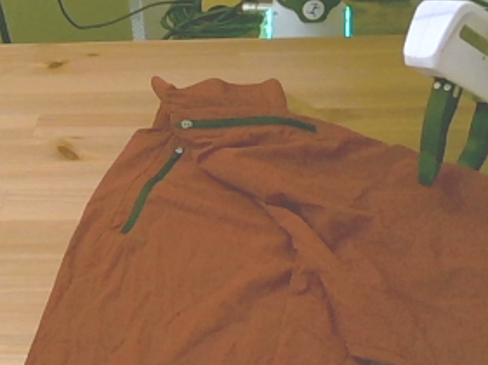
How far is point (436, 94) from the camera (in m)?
0.662
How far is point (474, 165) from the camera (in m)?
0.695
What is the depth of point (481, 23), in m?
0.654
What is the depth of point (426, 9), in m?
0.645
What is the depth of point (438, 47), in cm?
62.1
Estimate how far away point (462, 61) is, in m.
0.646
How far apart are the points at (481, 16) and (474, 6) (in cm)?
1.9
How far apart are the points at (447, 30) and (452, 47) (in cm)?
2.2
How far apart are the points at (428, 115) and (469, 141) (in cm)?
7.5
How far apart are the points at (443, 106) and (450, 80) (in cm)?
2.6
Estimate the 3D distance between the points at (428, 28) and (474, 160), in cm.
16.0
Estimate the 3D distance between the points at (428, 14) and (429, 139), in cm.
12.1
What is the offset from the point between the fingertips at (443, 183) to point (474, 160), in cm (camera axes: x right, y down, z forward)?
3.7, -2.1, 1.4
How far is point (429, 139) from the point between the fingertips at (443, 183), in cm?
5.4
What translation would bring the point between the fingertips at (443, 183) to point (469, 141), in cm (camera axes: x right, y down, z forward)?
3.6, -4.0, 2.5
